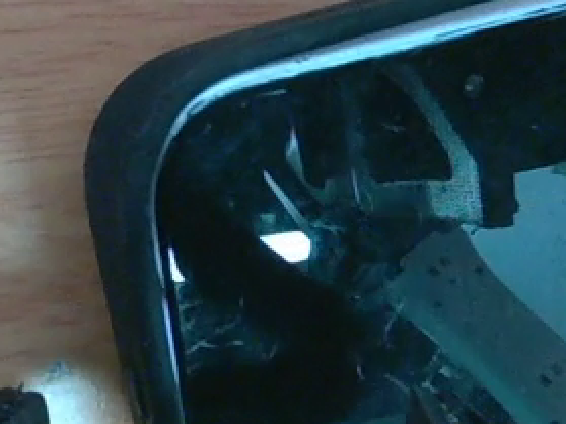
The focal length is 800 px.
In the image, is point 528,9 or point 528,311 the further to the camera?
point 528,311

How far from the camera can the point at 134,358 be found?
0.294 feet

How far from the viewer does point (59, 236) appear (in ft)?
0.307

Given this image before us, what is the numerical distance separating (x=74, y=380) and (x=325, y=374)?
0.032 metres

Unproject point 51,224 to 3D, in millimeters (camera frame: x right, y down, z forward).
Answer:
(-27, 1, 93)

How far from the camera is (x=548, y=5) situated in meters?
0.099

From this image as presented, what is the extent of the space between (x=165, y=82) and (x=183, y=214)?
1.4 cm

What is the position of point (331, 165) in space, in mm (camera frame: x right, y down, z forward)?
(6, -6, 93)

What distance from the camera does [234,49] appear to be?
0.286 feet

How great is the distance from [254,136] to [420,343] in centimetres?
4.3

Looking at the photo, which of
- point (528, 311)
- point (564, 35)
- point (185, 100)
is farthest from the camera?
point (528, 311)

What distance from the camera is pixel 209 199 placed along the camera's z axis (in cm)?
8.6

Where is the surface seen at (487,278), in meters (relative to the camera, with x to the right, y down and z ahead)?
(0.029, 0.009, 0.115)

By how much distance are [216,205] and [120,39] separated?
0.023 metres

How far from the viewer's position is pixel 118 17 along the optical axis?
0.089 meters

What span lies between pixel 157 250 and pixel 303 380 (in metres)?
0.030

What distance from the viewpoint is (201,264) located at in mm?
88

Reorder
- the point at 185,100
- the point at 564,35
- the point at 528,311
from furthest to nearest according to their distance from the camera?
1. the point at 528,311
2. the point at 564,35
3. the point at 185,100

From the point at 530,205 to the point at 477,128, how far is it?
0.017 meters

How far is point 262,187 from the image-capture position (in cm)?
8.9

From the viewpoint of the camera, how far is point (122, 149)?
0.082 meters
